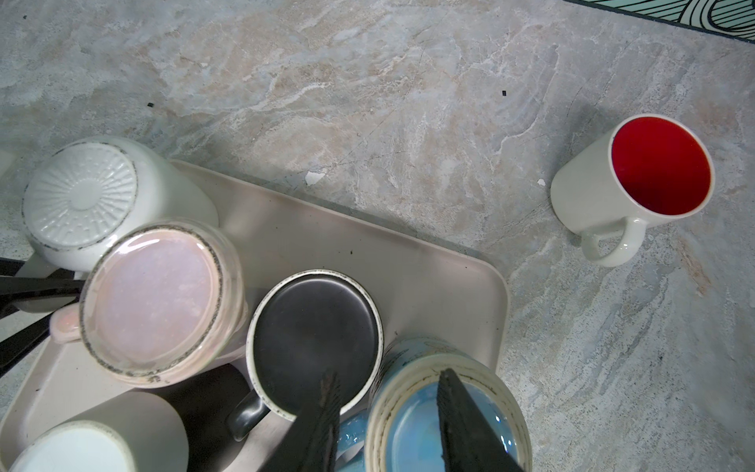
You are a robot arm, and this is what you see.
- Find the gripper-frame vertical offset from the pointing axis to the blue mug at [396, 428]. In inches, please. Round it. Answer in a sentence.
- The TCP, moving up or down in the end effector's frame to center on the blue mug at [396, 428], needs to go 2 in down.
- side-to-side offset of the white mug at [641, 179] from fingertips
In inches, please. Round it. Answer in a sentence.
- The arm's lateral step to align the jaws with the white mug at [641, 179] is 10 in right.
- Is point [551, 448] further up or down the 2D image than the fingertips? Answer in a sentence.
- In the 2D image, point [551, 448] appears further down.
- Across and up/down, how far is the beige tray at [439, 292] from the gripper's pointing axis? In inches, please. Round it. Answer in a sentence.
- To line the gripper up with the beige tray at [439, 292] in its own frame, it should move 2 in right and 3 in down.
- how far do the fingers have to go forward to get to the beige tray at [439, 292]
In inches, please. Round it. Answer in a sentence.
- Moving straight along its axis, the tool tip reaches the level of the beige tray at [439, 292] after 6 in.
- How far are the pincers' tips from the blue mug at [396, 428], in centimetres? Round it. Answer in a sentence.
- The gap from the gripper tips to the blue mug at [396, 428] is around 6 cm.
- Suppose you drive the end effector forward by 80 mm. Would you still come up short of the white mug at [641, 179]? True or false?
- True
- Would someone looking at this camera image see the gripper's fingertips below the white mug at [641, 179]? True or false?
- True.
